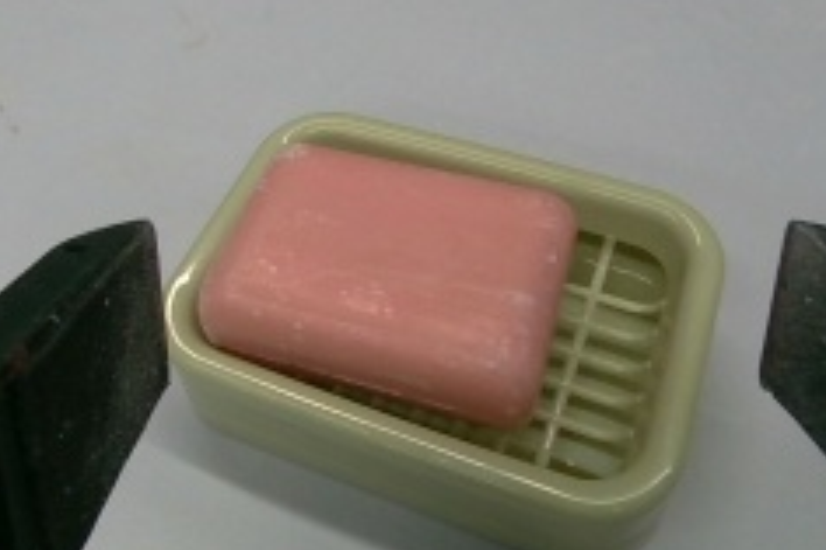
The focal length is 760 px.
Question: Real dimensions only: which is smaller, the pink soap bar or the pale green slotted soap dish at (554, 488)?
Answer: the pink soap bar

Question: Take the pale green slotted soap dish at (554, 488) as the reference point: in the frame, is the pink soap bar up or down from it?
Answer: up

Question: Which direction must the pale green slotted soap dish at (554, 488) be moved, horizontally, to be centred in the photograph?
Answer: left

Question: Find the pink soap bar in the image. Is the pale green slotted soap dish at (554, 488) to the right or left of it?
Answer: right

